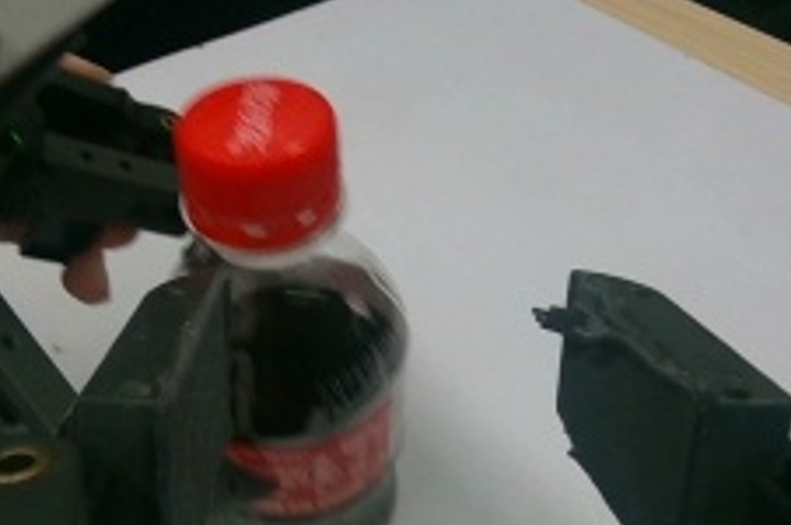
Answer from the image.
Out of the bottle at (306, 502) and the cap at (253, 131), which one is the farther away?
The bottle.
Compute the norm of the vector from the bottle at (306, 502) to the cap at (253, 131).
Approximately 9 centimeters.
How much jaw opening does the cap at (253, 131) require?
Approximately 3 centimeters.
